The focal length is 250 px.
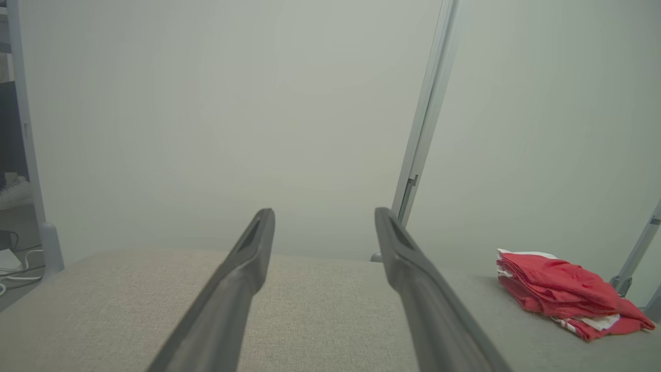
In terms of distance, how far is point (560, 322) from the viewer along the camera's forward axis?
0.373 metres

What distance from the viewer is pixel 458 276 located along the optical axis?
49.9cm

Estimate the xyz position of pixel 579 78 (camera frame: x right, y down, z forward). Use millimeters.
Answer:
(731, -347, 700)

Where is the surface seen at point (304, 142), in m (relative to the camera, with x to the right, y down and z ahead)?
(-0.067, -0.143, 0.669)

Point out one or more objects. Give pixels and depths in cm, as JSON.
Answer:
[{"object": "garment", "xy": [557, 289], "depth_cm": 38.8}]

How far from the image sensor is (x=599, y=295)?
0.361 m

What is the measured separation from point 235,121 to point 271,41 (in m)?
0.206

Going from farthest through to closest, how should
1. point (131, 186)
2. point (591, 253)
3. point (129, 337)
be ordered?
point (591, 253) > point (131, 186) > point (129, 337)

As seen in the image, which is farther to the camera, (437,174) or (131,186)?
(437,174)

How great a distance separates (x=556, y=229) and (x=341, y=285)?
0.915m

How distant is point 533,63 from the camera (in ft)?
2.209

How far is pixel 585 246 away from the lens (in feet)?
2.965

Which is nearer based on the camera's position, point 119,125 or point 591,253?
point 119,125

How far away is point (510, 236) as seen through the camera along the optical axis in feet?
2.818

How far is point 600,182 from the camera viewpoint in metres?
0.822

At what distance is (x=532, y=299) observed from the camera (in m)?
0.397

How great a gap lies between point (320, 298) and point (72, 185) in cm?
72.5

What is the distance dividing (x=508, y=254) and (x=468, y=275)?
85mm
